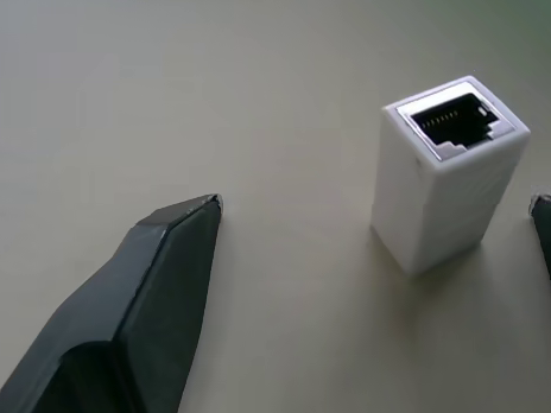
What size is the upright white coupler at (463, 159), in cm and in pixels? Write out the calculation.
Real size ~ 3.4 cm
Endpoints: (373, 204), (528, 128)
Apparent size = sqrt((528 - 373)**2 + (204 - 128)**2) = 173 px
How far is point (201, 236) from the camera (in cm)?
9.2
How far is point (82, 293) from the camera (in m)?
0.06
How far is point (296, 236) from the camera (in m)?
0.10
